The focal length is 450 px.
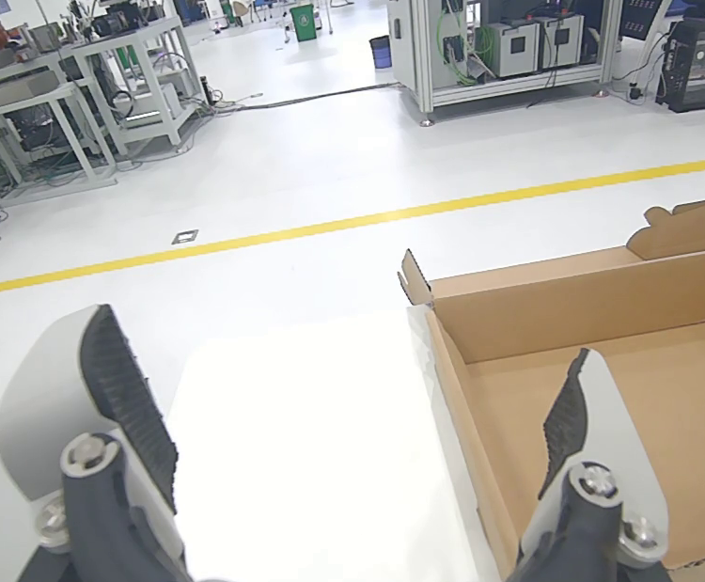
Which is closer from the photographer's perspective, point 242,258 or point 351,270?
point 351,270

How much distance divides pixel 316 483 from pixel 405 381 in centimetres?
12.3

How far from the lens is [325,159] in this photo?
2.853 m

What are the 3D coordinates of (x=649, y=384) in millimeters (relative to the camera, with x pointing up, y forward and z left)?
(-74, 355, -239)

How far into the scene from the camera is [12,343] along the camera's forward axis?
1.827 meters

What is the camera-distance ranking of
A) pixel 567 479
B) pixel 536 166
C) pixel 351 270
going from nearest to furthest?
pixel 567 479 < pixel 351 270 < pixel 536 166

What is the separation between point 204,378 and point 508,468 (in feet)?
0.967

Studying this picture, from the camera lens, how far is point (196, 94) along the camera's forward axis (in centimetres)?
409.6

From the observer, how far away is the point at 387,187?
239.7 centimetres

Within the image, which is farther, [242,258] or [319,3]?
[319,3]

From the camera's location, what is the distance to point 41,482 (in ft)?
0.252

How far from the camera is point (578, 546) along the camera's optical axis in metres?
0.070

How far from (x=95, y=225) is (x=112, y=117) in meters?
1.221

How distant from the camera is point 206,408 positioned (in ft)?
1.346

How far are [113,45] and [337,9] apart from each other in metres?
4.268

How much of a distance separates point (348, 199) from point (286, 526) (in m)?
2.140

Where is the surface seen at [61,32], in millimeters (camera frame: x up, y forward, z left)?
(2006, 3467, 2251)

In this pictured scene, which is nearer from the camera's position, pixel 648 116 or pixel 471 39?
pixel 648 116

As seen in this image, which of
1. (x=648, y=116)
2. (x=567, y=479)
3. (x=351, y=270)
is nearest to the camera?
(x=567, y=479)

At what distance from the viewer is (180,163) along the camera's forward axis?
3.319 meters

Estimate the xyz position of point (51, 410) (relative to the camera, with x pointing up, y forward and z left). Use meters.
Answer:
(-0.022, 0.078, 0.055)

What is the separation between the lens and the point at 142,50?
3261 mm

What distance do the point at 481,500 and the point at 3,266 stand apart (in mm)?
3028
